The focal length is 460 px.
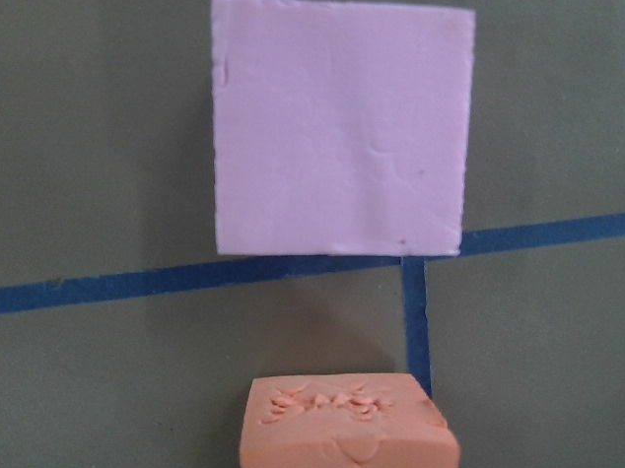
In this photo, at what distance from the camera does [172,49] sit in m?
0.16

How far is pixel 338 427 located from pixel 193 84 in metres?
0.12

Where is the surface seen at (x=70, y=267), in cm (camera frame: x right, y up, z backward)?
(-8.8, -1.2, -16.5)

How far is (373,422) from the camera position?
0.442ft

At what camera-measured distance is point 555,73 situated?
0.17 metres

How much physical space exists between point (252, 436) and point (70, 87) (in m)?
0.13

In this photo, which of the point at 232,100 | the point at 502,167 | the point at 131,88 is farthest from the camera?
the point at 502,167

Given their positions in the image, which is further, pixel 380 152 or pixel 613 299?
pixel 613 299

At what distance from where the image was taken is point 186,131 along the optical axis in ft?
0.53

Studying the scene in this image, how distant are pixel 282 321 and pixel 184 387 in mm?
46

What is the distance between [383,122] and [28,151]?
0.408 ft

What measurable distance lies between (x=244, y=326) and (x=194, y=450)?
0.183ft

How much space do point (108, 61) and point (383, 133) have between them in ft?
0.34

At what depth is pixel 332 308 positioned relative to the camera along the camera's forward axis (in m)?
0.18

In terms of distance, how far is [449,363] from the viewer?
0.621ft

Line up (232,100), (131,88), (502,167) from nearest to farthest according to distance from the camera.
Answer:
(232,100) < (131,88) < (502,167)

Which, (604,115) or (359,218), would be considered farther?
(604,115)

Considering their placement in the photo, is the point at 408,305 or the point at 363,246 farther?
the point at 408,305

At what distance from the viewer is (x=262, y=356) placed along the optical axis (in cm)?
17.9

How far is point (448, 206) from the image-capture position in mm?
116

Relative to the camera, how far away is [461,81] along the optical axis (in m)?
0.11

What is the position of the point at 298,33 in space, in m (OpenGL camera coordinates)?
(-0.003, 0.046, -0.106)

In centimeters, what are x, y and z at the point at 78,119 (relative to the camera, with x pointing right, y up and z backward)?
(-8.1, 3.9, -15.8)
